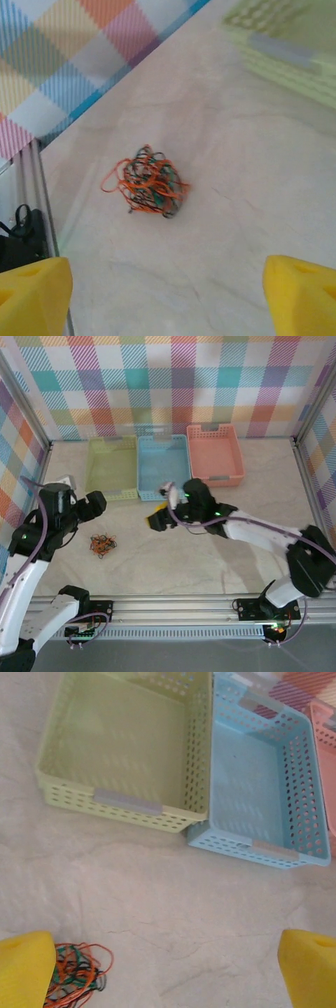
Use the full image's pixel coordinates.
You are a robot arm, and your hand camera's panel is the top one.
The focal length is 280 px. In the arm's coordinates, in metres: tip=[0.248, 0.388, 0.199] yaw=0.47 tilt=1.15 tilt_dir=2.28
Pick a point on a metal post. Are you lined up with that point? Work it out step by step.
Metal post: at (43, 199)
Spot straight below the gripper: (276, 328)
Offset right in the image ≈ -0.339 m
Offset up in the image ≈ 0.215 m
Image right, in the arm's axes = (cos(yaw), sin(yaw)) = (cos(0.47), sin(0.47)) = (0.892, 0.453)
Image up, in the arm's axes = (-sin(yaw), cos(yaw)) = (-0.453, 0.892)
Move = offset right * image right + offset up * image up = -0.339 * (0.892, 0.453) + 0.215 * (-0.453, 0.892) = (-0.400, 0.038) m
Target = tip + move = (0.248, 0.388) + (-0.400, 0.038) = (-0.152, 0.426) m
Length of the move = sqrt((-0.400)^2 + 0.038^2) = 0.402 m
Lined up (within 0.02 m)? 0.402 >= 0.02, so no
